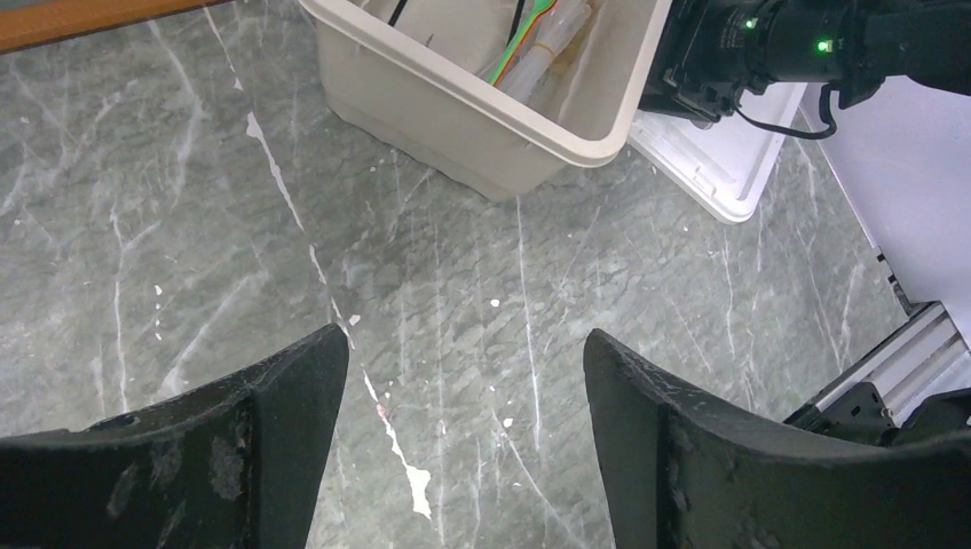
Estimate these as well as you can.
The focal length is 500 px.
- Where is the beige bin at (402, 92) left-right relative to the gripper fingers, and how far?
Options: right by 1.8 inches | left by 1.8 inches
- left by 1.8 inches
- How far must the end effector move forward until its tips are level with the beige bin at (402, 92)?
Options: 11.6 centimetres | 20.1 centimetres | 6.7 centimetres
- 20.1 centimetres
